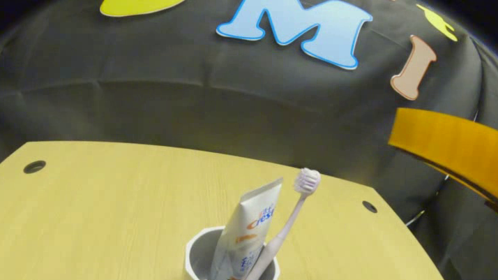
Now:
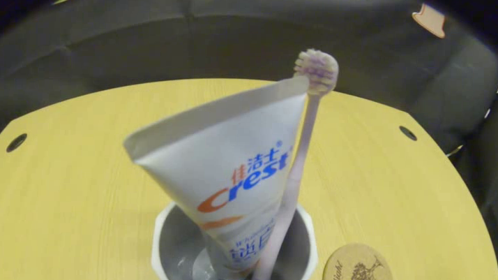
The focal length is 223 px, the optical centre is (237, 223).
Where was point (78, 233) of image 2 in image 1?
[97, 259]
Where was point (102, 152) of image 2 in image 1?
[122, 198]
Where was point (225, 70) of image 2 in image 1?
[225, 146]
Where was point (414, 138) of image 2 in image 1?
[375, 211]
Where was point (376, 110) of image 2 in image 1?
[343, 187]
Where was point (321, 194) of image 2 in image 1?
[293, 253]
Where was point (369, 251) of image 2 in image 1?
out of view
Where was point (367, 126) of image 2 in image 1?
[334, 201]
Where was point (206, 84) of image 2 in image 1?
[208, 156]
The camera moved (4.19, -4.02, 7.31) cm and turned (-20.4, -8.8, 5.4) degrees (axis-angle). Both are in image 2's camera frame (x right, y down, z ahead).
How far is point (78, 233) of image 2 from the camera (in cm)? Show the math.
In image 1: (97, 259)
Lens distortion: too large to triangulate
Depth: about 21.4 cm
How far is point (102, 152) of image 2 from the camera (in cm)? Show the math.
In image 1: (122, 198)
Lens distortion: too large to triangulate
Depth: about 27.2 cm
